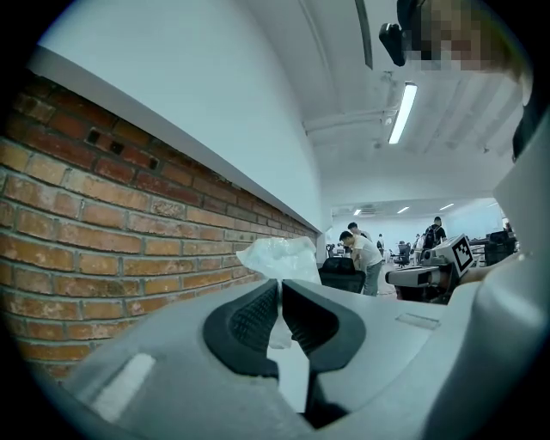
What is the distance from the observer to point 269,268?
11.7 cm

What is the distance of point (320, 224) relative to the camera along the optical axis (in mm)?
2498

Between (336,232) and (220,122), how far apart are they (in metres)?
4.827

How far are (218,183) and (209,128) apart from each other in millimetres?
242

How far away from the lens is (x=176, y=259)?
342mm

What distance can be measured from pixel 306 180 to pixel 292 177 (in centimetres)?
54.3

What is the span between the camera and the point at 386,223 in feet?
13.355

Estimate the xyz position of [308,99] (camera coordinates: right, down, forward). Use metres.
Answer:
(0.462, -1.744, 1.473)

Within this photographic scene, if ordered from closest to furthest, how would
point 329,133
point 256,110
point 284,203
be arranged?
1. point 256,110
2. point 284,203
3. point 329,133

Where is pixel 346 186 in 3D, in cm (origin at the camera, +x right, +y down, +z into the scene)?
(165.8, -76.1, 279.7)

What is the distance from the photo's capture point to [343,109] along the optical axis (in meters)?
1.574

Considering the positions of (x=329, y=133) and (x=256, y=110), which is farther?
(x=329, y=133)

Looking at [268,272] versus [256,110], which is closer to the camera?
[268,272]

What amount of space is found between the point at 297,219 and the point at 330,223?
1919 mm

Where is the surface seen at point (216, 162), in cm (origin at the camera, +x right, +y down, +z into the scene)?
(-20.0, -18.4, 38.9)

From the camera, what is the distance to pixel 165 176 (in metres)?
0.318

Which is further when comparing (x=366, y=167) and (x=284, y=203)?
(x=366, y=167)

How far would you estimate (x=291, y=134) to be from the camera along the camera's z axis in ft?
3.486

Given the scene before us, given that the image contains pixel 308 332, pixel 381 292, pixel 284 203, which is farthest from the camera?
pixel 381 292

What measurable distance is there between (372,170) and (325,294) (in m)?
3.532

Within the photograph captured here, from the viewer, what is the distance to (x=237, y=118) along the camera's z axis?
41.7cm

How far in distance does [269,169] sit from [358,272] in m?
1.256

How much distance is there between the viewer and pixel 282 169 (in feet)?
2.671
